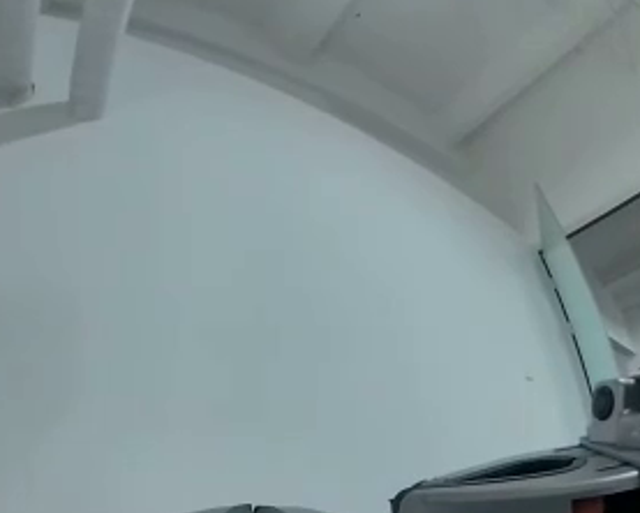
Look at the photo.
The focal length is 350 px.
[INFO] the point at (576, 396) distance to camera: 188.8 cm.
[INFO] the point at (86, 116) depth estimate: 77.4 cm.
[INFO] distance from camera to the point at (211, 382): 62.3 cm.
